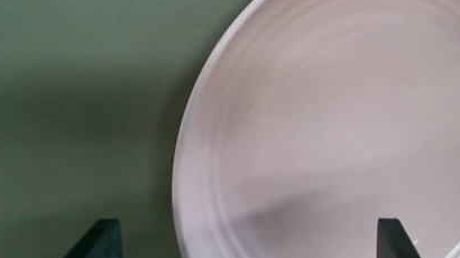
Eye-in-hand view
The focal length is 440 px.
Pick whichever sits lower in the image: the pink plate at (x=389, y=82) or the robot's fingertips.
In the image, the robot's fingertips appear lower than the pink plate at (x=389, y=82).
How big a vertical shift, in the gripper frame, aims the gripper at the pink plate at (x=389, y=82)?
Looking through the wrist camera, the vertical separation between the gripper's forward line and the pink plate at (x=389, y=82) is 1.9 inches up.
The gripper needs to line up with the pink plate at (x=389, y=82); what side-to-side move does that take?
Laterally, the pink plate at (x=389, y=82) lies away from the gripper tips by 2.5 inches to the right.
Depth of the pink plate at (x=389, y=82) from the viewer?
The range from the camera to the pink plate at (x=389, y=82) is 8.2 inches.
